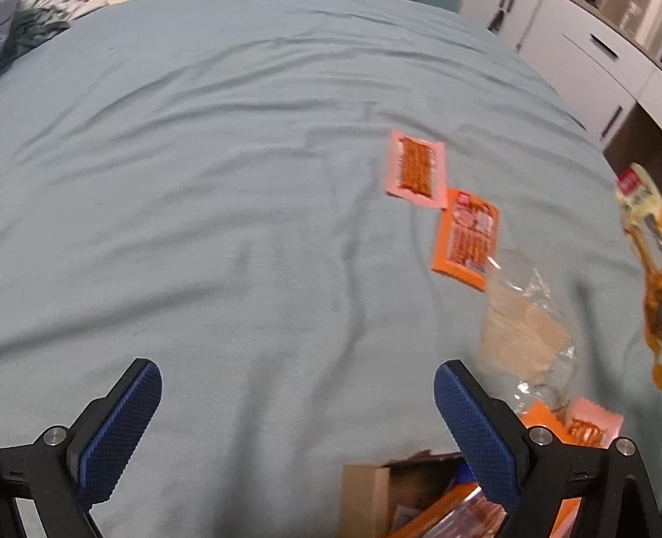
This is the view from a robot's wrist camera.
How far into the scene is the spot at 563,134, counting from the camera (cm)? Its depth is about 47.5 cm.
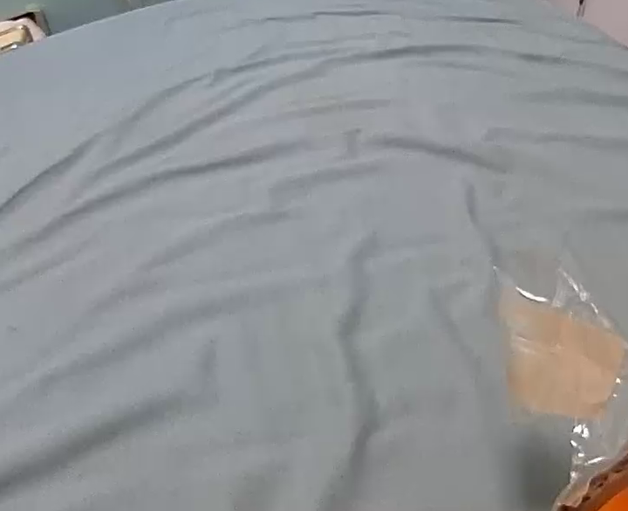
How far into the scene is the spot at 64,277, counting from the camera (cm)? Its depth is about 37.0 cm.
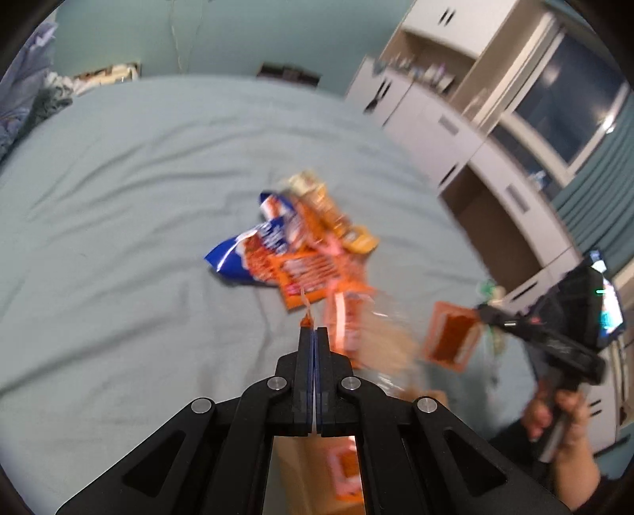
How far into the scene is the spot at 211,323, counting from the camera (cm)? Its depth is about 24.9 cm.
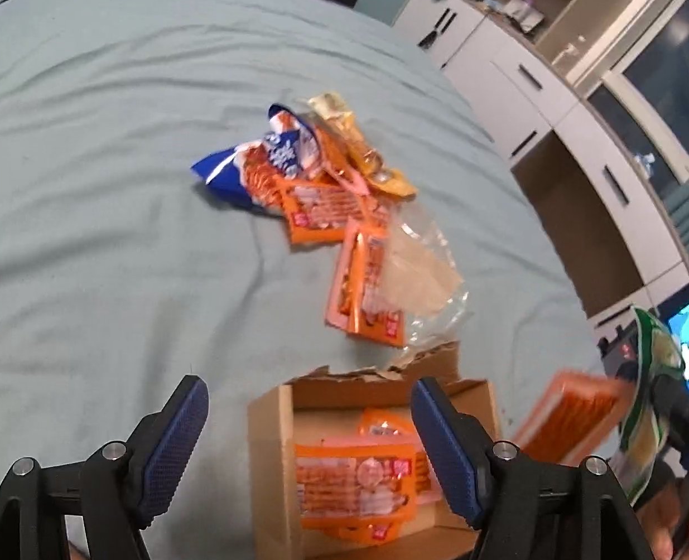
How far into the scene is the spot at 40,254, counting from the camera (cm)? Its depth is about 17.9 cm.
